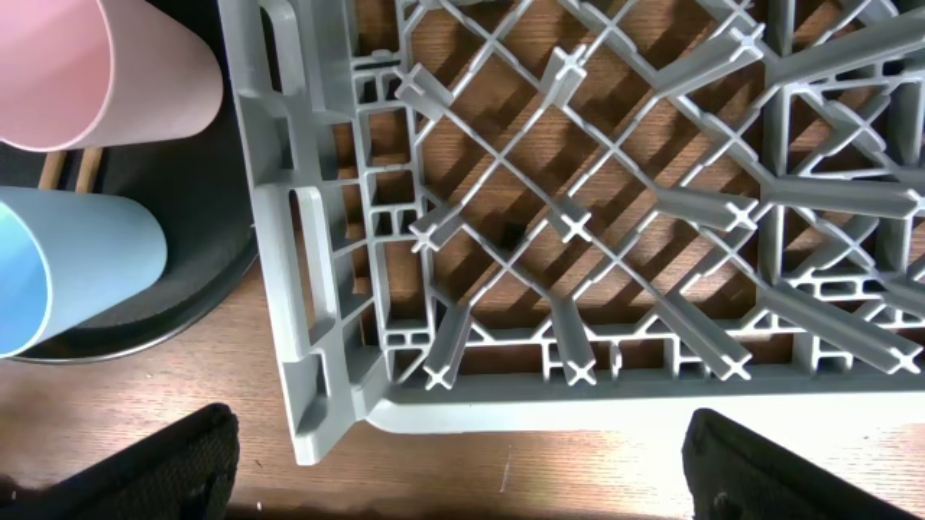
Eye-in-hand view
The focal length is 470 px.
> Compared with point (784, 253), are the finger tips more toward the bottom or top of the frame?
bottom
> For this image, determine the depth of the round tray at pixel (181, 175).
0.269 m
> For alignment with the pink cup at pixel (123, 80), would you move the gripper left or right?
left
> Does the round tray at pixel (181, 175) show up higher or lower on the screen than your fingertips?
higher
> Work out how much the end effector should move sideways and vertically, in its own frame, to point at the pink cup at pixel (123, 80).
left by 0.129 m and up by 0.059 m
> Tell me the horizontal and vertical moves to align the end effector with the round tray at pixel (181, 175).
left by 0.161 m and up by 0.003 m
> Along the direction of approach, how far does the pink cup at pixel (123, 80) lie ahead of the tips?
0.118 m
